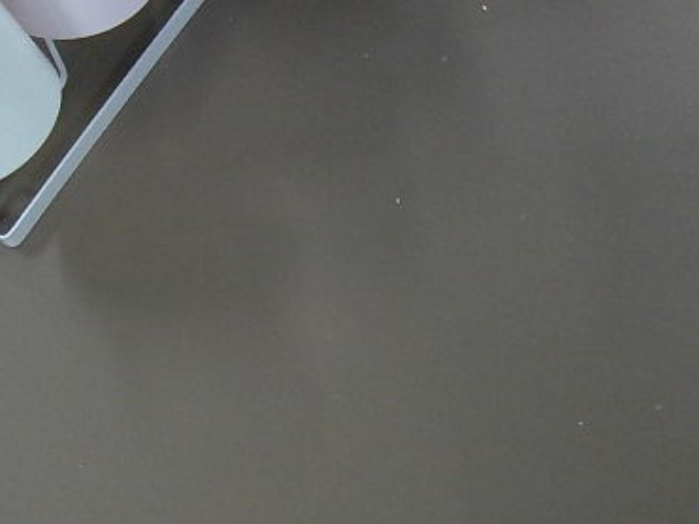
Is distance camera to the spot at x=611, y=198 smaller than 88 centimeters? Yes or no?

yes

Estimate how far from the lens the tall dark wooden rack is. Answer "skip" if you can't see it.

skip

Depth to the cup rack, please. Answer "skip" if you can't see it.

Its depth is about 42.5 centimeters.

